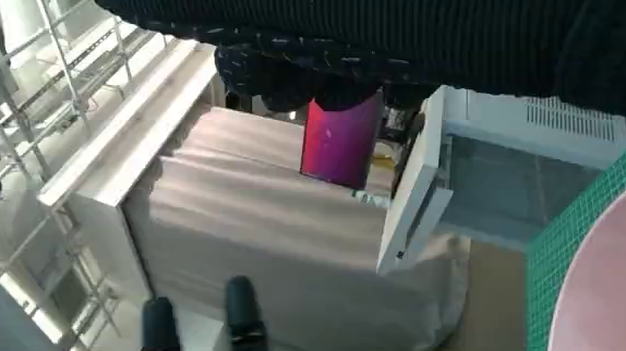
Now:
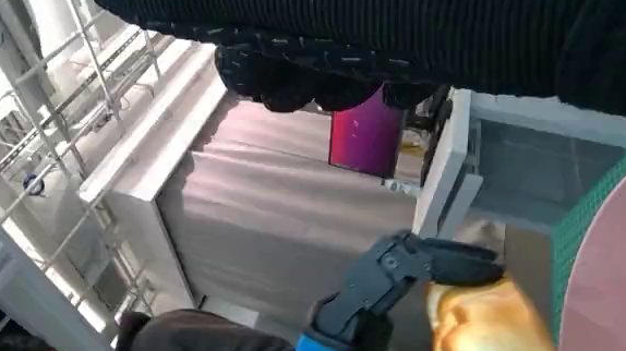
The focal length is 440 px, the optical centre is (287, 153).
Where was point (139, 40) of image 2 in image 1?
[110, 40]
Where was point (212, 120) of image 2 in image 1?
[183, 125]
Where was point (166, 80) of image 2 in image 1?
[137, 82]
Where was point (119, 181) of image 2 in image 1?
[83, 184]
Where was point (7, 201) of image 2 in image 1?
out of view
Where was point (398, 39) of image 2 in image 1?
on the gripper
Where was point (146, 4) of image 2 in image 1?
on the gripper
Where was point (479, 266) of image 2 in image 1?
moved
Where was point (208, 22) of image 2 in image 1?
on the gripper
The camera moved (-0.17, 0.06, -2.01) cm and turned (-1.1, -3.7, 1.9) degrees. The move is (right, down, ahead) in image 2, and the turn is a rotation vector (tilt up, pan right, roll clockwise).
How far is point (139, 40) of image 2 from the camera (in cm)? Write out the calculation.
In image 1: (110, 40)
Lens distortion: small
Corrected for the turn = (110, 40) rotated by (1.1, 3.7, -1.9) degrees = (138, 39)
Disparity in x = 138 - 139 = -1 px, too small to triangulate
Depth by eye ≈ 272.7 cm
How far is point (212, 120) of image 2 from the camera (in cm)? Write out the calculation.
In image 1: (183, 125)
Lens distortion: small
Corrected for the turn = (183, 125) rotated by (1.1, 3.7, -1.9) degrees = (211, 120)
Disparity in x = 211 - 212 = -1 px, too small to triangulate
Depth by eye ≈ 255.8 cm
